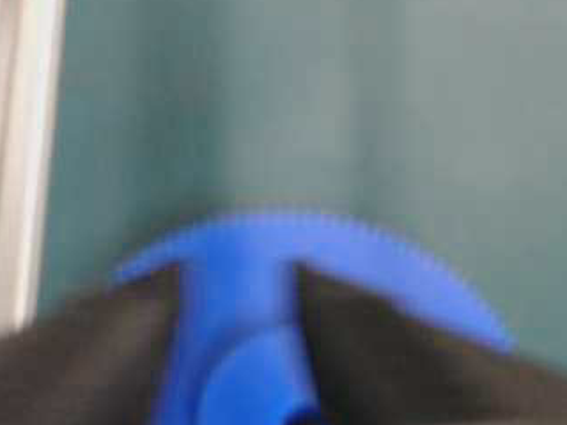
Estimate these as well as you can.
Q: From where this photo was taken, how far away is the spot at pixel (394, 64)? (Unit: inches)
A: Depth: 17.9in.
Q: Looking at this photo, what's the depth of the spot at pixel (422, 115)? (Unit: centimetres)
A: Its depth is about 44.4cm.
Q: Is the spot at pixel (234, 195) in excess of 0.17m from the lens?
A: yes
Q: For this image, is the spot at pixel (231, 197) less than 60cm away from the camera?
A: yes
